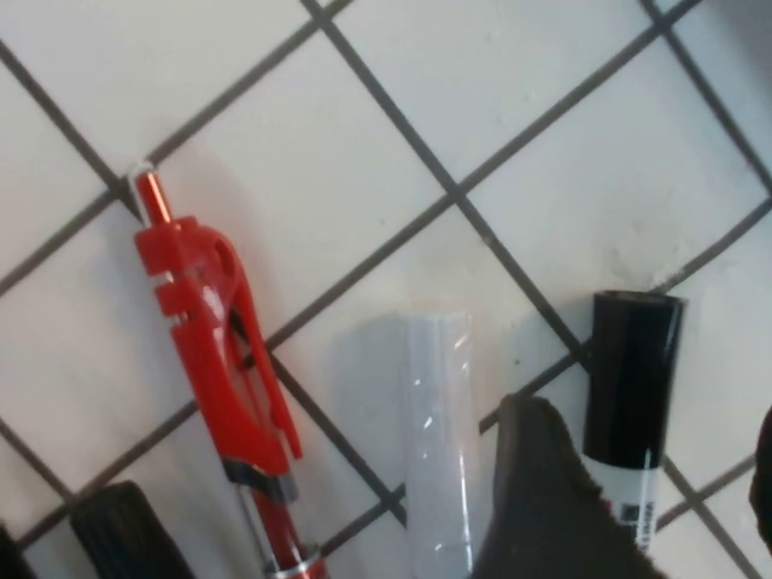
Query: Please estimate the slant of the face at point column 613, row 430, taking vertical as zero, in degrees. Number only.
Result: 49
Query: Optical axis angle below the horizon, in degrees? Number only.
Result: 82
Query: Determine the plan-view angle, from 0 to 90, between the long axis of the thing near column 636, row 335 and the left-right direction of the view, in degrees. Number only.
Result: 87
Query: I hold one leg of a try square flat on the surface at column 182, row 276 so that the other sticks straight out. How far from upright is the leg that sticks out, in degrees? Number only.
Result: 3
